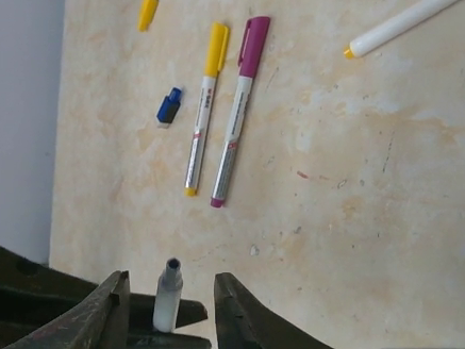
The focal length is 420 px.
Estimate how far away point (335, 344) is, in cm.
24.5
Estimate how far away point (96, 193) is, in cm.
55.9
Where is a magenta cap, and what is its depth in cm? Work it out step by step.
Location: (259, 25)
Edge pixels: (245, 75), (259, 16)
Size in pixels = sqrt((259 - 245)^2 + (75 - 16)^2) = 61 px
Real size ≈ 4.0 cm
Depth = focal length * real size / size in pixels = 420 * 4.0 / 61 = 27.5 cm
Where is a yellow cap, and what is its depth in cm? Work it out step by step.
Location: (218, 32)
Edge pixels: (213, 77), (221, 23)
Size in pixels = sqrt((221 - 213)^2 + (77 - 23)^2) = 55 px
Real size ≈ 4.0 cm
Depth = focal length * real size / size in pixels = 420 * 4.0 / 55 = 30.5 cm
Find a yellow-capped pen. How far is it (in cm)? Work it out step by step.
Location: (216, 59)
Edge pixels: (192, 194), (221, 24)
Size in pixels = sqrt((221 - 192)^2 + (194 - 24)^2) = 172 px
Real size ≈ 13.7 cm
Depth = focal length * real size / size in pixels = 420 * 13.7 / 172 = 33.5 cm
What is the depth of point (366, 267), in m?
0.23
